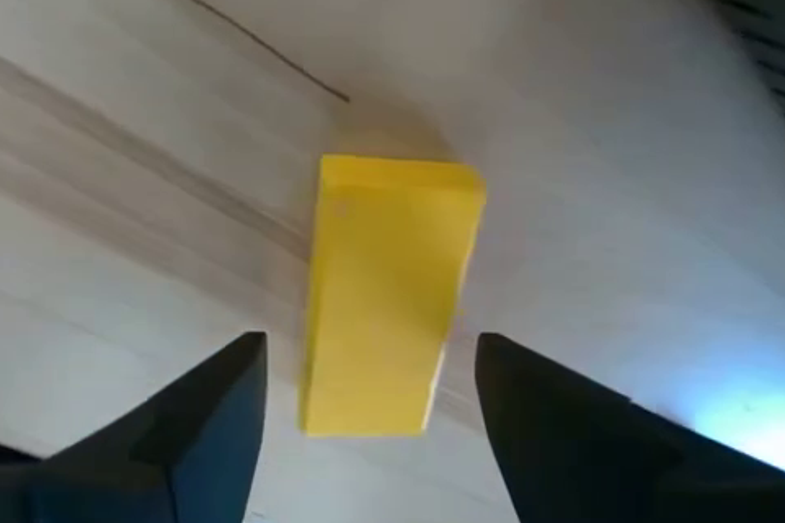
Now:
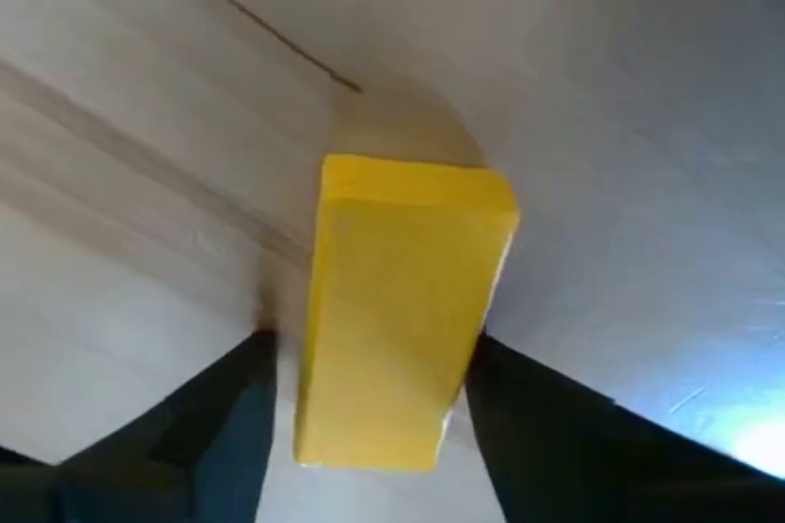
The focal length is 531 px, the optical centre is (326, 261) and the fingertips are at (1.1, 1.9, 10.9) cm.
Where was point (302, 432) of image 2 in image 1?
[308, 404]
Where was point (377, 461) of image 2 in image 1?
[372, 428]
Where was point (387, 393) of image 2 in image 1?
[382, 356]
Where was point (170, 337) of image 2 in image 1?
[178, 330]
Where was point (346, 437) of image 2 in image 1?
[346, 406]
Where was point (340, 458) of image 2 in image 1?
[339, 427]
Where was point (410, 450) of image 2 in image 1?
[402, 416]
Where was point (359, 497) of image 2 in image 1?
[350, 470]
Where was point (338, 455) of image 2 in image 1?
[338, 424]
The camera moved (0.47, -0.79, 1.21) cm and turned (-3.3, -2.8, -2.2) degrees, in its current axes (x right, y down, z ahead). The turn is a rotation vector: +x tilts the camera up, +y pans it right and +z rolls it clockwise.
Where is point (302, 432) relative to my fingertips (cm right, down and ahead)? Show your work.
In image 1: (308, 404)
Lens distortion: small
With the camera's turn undone = (308, 404) rotated by (3.3, 2.8, 2.2) degrees = (329, 371)
Disparity in y = 371 − 432 = -61 px
Pixels from centre = 371 − 261 = 110 px
Depth = (focal length × move down − pixels from centre × move ahead) / disparity = (531 × (-0.79) − 110 × 1.21) / (-61) = (-419.49 − 133.1) / (-61) = -552.59 / (-61) = 9.1 cm
Right of the camera = (x − centre x) × depth / focal length = (302 − 326) × 9.1 / 531 = -0.4 cm
Down from the camera = (y − centre y) × depth / focal length = (432 − 261) × 9.1 / 531 = 2.9 cm
Offset = (right, down, depth) − fingertips = (-0.4, 2.9, 9.1) − (1.1, 1.9, 10.9) = (-1.5, 1.0, -1.8) cm
Between the fingers? yes
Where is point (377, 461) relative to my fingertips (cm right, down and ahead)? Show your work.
In image 1: (372, 428)
Lens distortion: small
With the camera's turn undone = (372, 428) rotated by (3.3, 2.8, 2.2) degrees = (391, 398)
Disparity in y = 398 − 461 = -63 px
Pixels from centre = 398 − 261 = 137 px
Depth = (focal length × move down − pixels from centre × move ahead) / disparity = (531 × (-0.79) − 137 × 1.21) / (-63) = (-419.49 − 165.77) / (-63) = -585.26 / (-63) = 9.3 cm
Right of the camera = (x − centre x) × depth / focal length = (377 − 326) × 9.3 / 531 = 0.9 cm
Down from the camera = (y − centre y) × depth / focal length = (461 − 261) × 9.3 / 531 = 3.5 cm
Offset = (right, down, depth) − fingertips = (0.9, 3.5, 9.3) − (1.1, 1.9, 10.9) = (-0.2, 1.6, -1.6) cm
Between the fingers? yes
